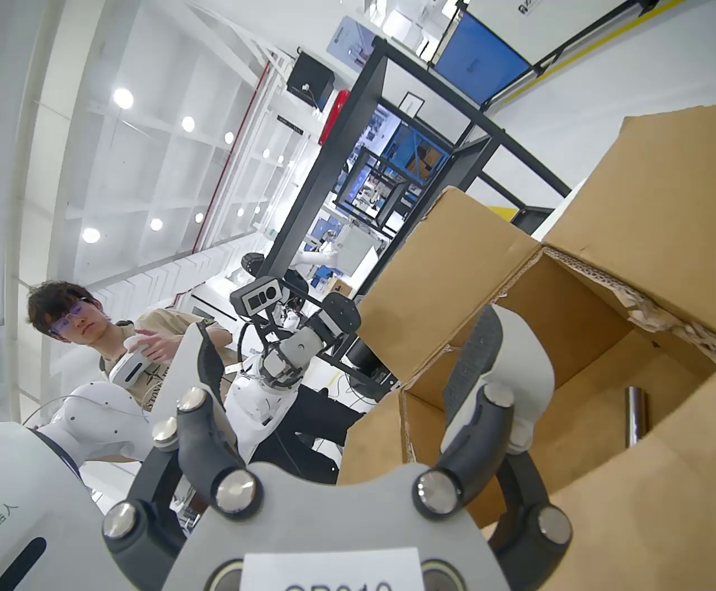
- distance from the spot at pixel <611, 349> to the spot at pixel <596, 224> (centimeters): 18.0
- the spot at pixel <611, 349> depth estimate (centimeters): 28.3
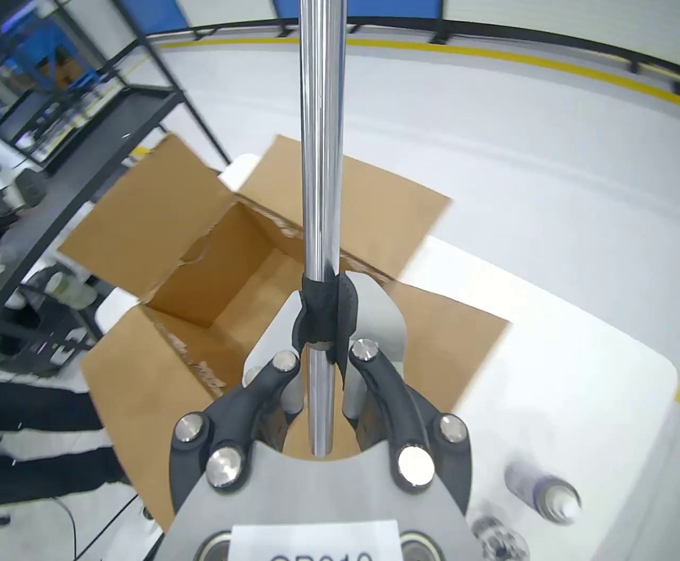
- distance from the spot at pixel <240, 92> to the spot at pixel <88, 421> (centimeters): 234.9
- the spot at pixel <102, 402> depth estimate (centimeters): 31.3
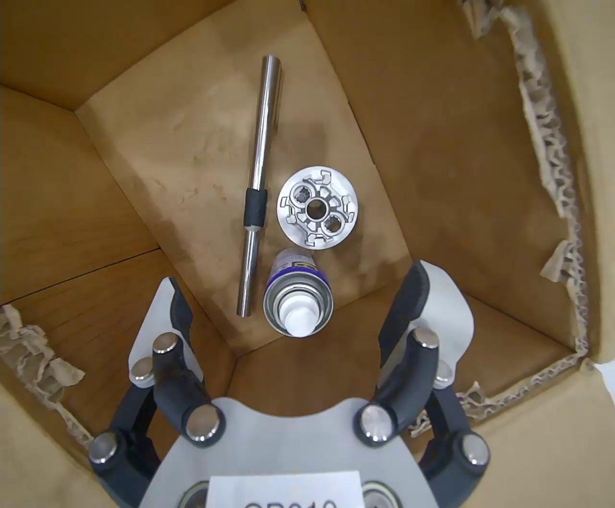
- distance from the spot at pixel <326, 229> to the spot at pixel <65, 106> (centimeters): 24.8
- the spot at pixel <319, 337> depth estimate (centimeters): 22.2
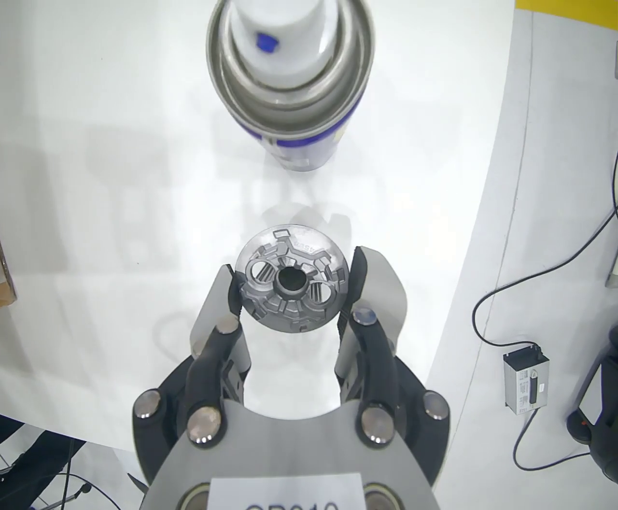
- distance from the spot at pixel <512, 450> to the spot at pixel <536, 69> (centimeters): 143.7
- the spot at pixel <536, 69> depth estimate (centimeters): 58.4
